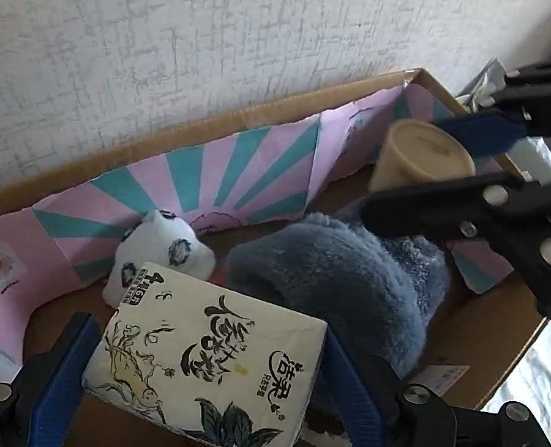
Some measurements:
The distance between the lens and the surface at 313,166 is 232 millimetres.
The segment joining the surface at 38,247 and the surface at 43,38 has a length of 99 millimetres.
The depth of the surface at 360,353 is 95 millimetres.
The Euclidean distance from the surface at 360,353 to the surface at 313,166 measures 153 millimetres.
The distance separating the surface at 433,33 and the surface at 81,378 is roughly 323 millimetres.
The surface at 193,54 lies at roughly 166 millimetres from the camera.
